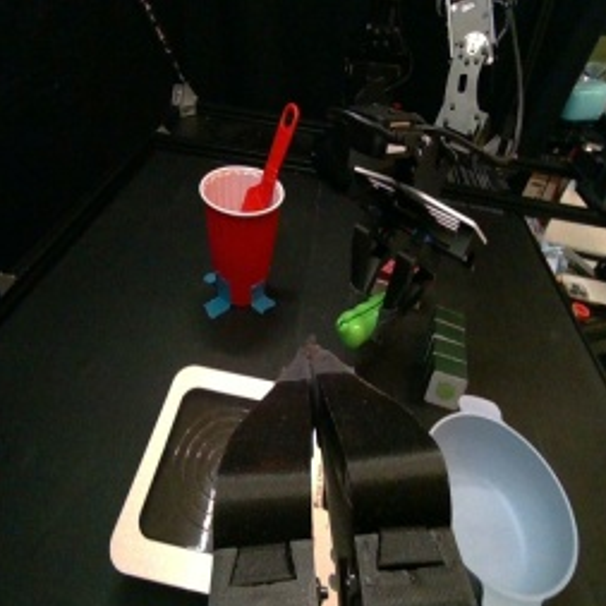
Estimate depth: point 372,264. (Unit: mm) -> 393 millimetres
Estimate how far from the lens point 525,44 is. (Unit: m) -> 0.871 metres
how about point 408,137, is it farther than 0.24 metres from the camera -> yes
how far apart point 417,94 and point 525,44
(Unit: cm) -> 24.8 centimetres
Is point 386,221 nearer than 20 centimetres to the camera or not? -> no
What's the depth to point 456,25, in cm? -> 46.4 centimetres
